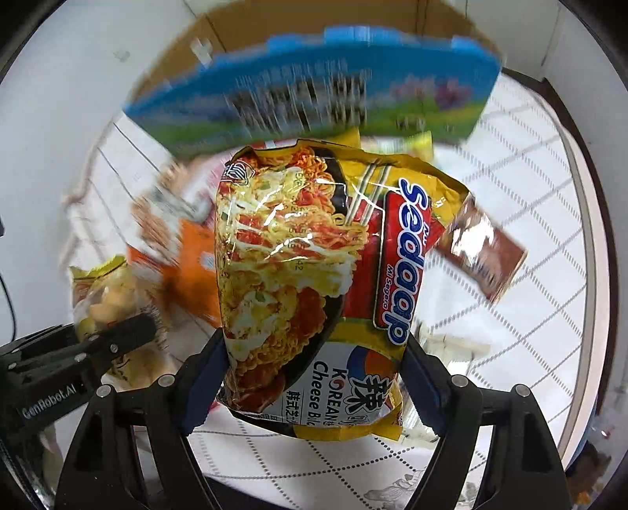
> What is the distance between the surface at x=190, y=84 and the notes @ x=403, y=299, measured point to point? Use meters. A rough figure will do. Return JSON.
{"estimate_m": null}
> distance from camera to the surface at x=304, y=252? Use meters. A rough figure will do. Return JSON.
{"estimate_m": 0.08}
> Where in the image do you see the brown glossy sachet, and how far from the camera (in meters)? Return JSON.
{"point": [483, 251], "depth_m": 0.16}
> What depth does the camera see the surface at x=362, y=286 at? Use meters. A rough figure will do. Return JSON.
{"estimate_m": 0.09}
